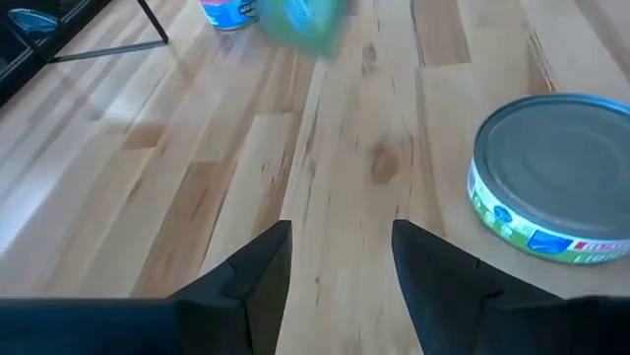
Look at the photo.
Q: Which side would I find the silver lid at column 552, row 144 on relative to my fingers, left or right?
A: Right
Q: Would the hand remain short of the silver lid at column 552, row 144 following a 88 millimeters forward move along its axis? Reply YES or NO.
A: NO
